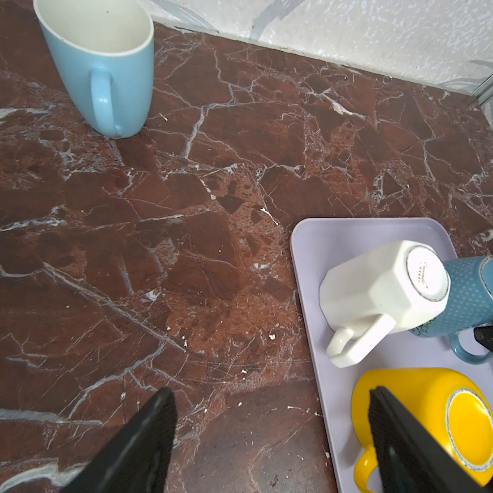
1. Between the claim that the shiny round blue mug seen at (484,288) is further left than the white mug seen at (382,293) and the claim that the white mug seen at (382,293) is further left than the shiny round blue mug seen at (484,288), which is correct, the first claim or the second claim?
The second claim
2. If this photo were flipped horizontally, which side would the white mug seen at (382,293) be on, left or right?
Left
